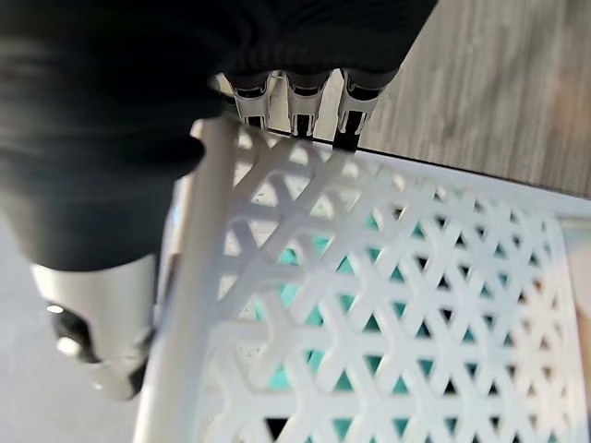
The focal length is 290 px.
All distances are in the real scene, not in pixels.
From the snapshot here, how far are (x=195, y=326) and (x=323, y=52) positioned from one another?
88 millimetres

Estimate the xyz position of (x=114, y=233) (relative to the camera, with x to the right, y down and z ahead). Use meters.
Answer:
(-0.033, 0.000, 0.059)

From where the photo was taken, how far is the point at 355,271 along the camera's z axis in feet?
0.385

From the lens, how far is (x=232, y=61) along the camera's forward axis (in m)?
0.064

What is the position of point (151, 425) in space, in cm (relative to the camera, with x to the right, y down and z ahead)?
(-3.6, 5.4, 8.1)

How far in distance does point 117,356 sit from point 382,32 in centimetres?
10.8

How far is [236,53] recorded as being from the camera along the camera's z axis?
2.51 inches

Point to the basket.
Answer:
(388, 305)

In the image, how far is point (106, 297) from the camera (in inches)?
2.66

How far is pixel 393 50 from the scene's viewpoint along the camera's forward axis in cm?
8.3

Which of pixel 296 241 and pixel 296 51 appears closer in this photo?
pixel 296 51

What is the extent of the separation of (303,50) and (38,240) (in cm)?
7.3

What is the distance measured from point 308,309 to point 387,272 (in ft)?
0.125

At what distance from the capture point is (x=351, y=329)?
112mm

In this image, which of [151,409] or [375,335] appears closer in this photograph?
[151,409]

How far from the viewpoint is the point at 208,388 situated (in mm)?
91

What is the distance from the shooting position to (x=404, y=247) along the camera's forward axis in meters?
0.126

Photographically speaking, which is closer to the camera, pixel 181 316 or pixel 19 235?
pixel 19 235
